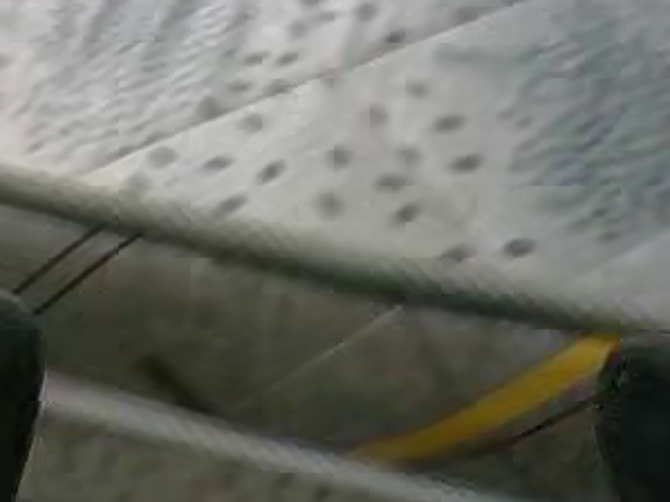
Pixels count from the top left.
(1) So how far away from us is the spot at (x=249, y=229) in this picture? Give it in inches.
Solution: About 10.0 in
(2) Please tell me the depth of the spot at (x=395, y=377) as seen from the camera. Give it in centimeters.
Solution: About 25.1 cm
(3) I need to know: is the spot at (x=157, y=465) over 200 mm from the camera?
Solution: Yes
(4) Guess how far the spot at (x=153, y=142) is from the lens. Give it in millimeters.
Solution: About 272 mm
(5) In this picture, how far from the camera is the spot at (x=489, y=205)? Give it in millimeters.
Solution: About 261 mm
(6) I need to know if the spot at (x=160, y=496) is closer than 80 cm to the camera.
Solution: Yes
